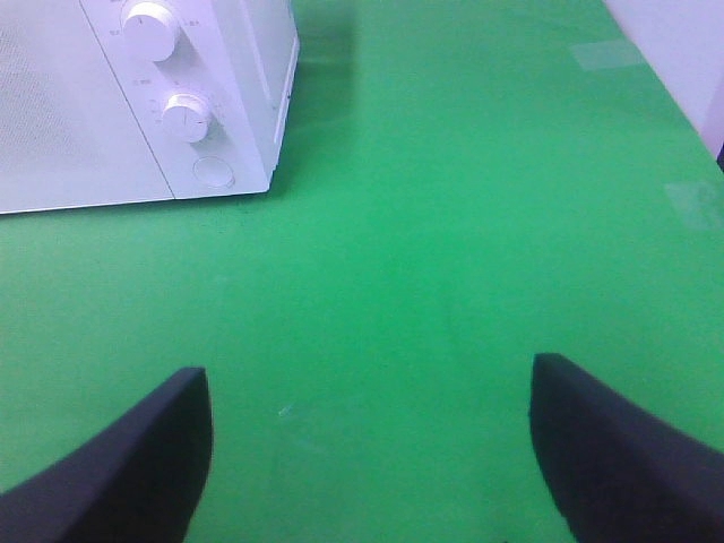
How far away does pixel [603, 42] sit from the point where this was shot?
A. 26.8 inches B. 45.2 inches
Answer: A.
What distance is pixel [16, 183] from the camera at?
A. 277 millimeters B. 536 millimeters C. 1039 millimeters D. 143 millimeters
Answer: B.
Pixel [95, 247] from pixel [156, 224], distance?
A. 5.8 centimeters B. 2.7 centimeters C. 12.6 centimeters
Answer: A.
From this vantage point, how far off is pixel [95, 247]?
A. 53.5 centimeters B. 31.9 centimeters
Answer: A.
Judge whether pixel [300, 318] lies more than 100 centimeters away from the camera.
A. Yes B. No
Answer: B.
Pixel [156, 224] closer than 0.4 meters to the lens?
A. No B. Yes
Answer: A.
